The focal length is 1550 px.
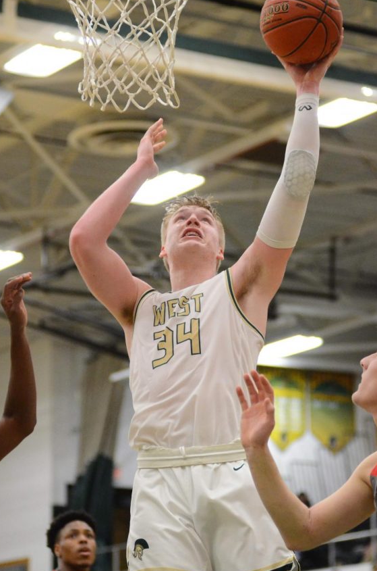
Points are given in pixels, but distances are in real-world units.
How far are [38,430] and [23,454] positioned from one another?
586 millimetres

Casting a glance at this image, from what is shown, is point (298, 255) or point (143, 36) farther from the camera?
point (298, 255)

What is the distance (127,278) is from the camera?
5.90 meters

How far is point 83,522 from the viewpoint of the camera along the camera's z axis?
425 inches

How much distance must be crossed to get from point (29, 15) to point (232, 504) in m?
7.91

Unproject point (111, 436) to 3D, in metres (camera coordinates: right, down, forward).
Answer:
(-1.34, 2.63, 26.94)

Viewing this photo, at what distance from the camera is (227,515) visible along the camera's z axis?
5.15m

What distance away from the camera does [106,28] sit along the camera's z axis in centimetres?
717

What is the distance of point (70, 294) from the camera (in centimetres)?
2157

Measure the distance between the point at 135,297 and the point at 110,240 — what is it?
639 inches

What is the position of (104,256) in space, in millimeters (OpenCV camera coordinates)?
(-317, -109, 5814)

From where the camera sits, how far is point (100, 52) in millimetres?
7066

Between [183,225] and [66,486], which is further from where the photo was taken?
[66,486]

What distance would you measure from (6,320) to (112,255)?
20904 millimetres

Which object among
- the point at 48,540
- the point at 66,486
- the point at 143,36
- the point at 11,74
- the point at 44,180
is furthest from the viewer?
the point at 66,486

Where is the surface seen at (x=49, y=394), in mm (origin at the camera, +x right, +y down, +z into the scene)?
(-2448, 1913, 27259)

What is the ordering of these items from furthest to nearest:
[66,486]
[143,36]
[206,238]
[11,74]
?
[66,486] → [11,74] → [143,36] → [206,238]

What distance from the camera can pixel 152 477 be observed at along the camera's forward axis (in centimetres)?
538

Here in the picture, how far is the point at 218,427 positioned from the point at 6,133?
1292 centimetres

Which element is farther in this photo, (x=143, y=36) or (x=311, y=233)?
(x=311, y=233)

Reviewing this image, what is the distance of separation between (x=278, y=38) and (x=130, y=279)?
3.59ft

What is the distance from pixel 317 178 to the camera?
19.6m

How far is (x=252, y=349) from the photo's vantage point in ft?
18.5
